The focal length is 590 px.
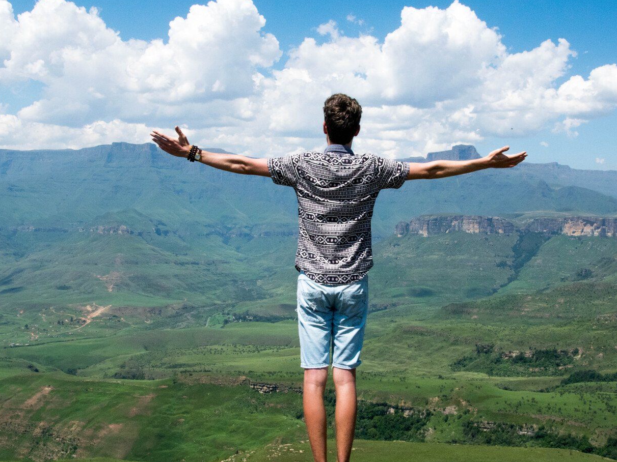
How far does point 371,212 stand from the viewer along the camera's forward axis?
7277 mm

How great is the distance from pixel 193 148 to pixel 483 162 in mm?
3833

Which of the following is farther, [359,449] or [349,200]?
[359,449]

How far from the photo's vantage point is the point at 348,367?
7230mm

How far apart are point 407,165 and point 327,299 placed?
1945mm

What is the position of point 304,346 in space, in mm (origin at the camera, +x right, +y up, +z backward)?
(-38, -1453, -7401)

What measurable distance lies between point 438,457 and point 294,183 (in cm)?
5812

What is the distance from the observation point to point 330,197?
23.3 feet

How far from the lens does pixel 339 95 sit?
24.1 ft

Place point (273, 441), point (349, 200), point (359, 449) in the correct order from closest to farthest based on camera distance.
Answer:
point (349, 200) < point (359, 449) < point (273, 441)

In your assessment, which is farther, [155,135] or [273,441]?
[273,441]

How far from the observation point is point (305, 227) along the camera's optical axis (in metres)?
7.41

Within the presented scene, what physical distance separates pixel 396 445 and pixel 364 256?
6047 cm

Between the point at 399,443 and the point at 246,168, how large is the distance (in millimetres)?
63364

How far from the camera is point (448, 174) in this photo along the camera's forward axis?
7205mm

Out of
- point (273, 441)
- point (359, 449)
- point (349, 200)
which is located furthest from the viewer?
point (273, 441)

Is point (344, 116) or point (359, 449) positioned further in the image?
point (359, 449)

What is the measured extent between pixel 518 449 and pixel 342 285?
64870 millimetres

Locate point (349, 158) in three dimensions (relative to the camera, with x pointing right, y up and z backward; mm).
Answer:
(507, 883, -7112)

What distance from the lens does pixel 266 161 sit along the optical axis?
7556mm

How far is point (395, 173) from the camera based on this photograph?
24.1 feet

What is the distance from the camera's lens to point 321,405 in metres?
7.37

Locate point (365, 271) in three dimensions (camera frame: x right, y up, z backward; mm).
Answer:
(698, -494, -7086)
